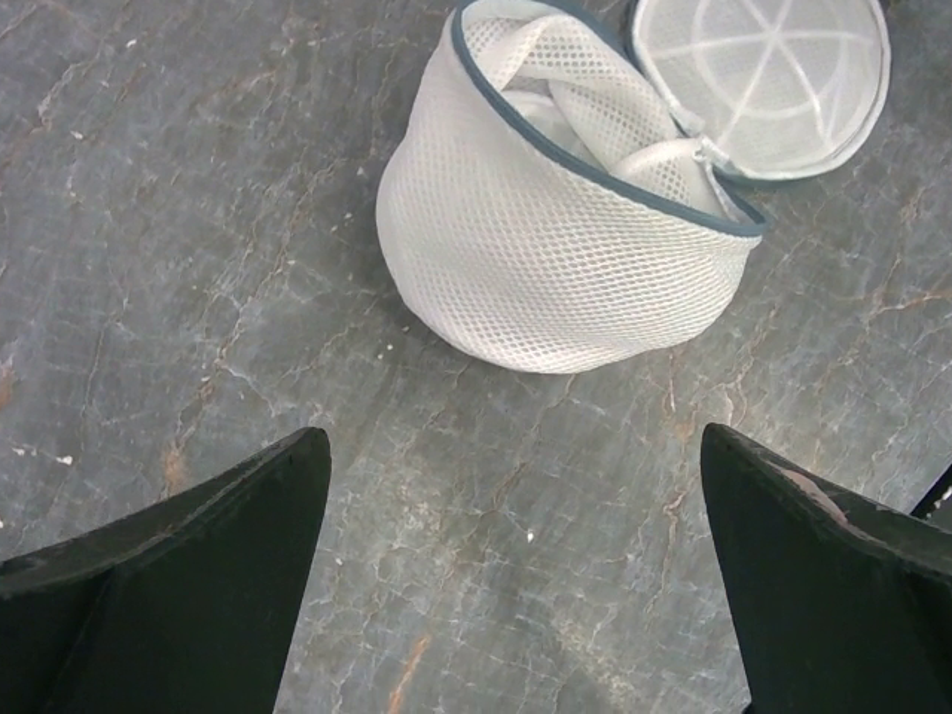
> Compute the lateral displacement of the bag @ (568, 237) from the center of the fingertips. Answer in inches. Just the number. Count right as positive.
0.8
> Suppose you drive the end effector forward by 9 inches. Would you still come up short of the bag @ (568, 237)? Yes or no?
No.
